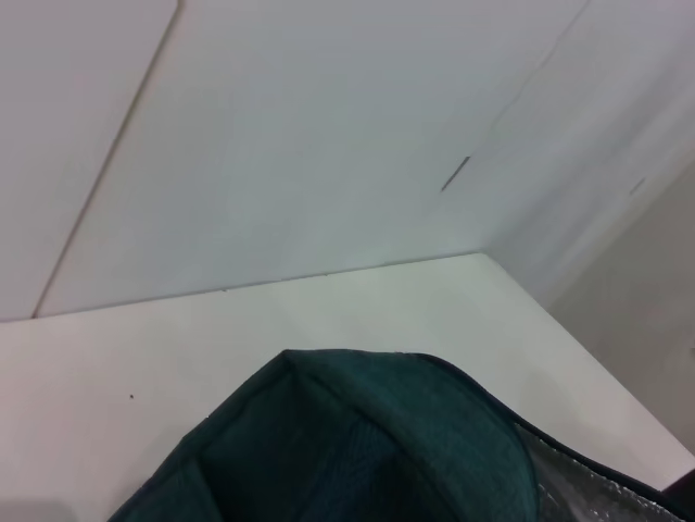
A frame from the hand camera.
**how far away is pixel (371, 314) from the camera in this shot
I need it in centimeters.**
62.3 cm

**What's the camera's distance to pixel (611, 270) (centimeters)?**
154.3 cm

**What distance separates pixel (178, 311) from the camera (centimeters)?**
47.1 cm

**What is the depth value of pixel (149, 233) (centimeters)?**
39.9 cm

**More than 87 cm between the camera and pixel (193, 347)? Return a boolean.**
False

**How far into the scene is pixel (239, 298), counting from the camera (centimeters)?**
52.3 cm

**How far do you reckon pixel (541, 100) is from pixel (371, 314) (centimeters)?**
25.4 cm

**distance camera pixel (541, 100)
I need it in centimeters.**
61.9 cm

